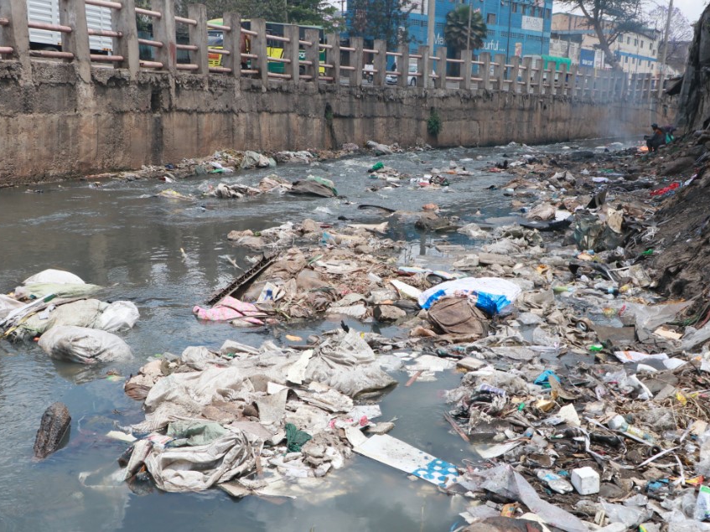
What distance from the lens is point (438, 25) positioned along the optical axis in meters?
40.2

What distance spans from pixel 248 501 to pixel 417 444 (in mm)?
931

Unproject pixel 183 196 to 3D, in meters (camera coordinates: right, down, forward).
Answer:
(-2.59, -1.05, 10.65)

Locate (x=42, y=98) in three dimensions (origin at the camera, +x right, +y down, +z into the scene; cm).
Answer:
(-471, -253, 1072)

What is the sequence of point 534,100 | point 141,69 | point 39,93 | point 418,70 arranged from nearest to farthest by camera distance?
1. point 39,93
2. point 141,69
3. point 418,70
4. point 534,100

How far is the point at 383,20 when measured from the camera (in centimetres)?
3096

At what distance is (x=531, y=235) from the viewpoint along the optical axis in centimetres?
819

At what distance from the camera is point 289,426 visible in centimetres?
349

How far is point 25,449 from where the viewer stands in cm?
343

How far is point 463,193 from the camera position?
12.7 m

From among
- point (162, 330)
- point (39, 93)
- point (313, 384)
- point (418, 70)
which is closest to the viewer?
point (313, 384)

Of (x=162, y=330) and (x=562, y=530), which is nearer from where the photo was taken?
(x=562, y=530)

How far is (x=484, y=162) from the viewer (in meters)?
18.7

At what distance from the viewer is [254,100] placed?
1568cm

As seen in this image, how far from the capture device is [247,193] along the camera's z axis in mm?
11233

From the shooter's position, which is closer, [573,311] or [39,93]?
[573,311]

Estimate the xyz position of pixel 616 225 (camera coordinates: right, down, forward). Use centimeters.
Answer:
(293, -45, 781)

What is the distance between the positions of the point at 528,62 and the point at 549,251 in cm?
2217

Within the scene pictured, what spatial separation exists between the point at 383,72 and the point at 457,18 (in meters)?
16.5

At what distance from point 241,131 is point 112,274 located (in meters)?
9.38

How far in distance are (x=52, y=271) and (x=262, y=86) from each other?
35.4 ft

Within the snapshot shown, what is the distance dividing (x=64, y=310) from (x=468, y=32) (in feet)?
94.2

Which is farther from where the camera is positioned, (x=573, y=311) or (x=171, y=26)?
(x=171, y=26)
